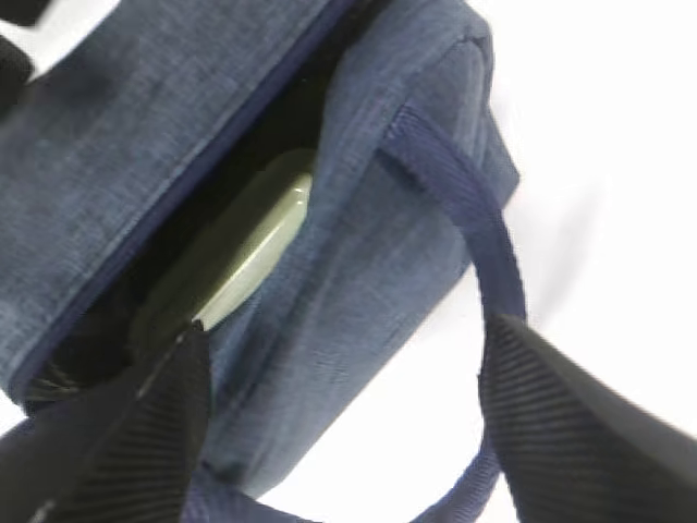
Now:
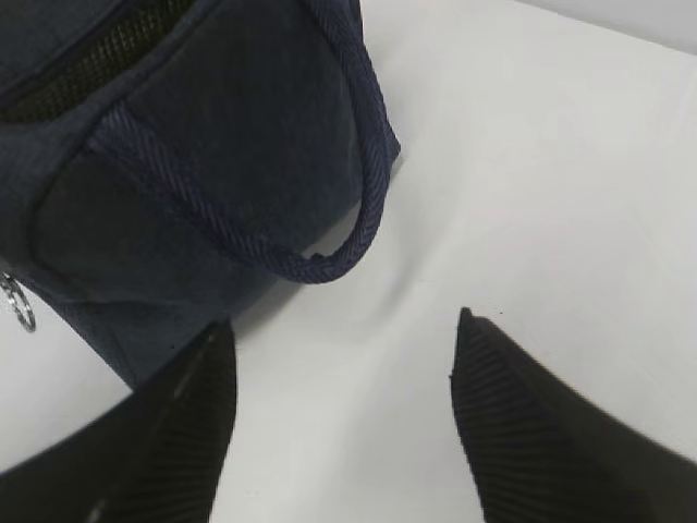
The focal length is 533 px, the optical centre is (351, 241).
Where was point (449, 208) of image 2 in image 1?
[584, 252]
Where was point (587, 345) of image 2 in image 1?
out of view
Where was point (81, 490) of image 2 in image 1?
on the gripper
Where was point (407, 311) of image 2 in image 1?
hidden
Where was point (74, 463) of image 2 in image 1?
on the gripper
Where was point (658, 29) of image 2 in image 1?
out of view
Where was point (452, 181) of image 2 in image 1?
[592, 211]
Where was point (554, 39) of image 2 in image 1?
out of view
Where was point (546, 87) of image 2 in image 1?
out of view
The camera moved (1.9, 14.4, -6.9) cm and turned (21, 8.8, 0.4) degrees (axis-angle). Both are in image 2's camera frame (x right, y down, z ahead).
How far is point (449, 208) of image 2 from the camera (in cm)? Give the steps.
In image 1: (584, 252)
Lens distortion: small
With the camera's turn undone = (584, 252) rotated by (-21, -8.8, -0.4) degrees = (506, 451)
Shift in y = 451 - 208 = 243 px
Pixels from centre = 451 - 241 = 210 px
Depth = (focal length * move down - pixels from centre * move ahead) / shift = (533 * 14.4 - 210 * (-6.9)) / 243 = (7675.2 - (-1449)) / 243 = 9124.2 / 243 = 37.5 cm
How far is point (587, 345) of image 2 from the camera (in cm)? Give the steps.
In image 1: out of view, so can't triangulate
Depth by eye: about 31.5 cm
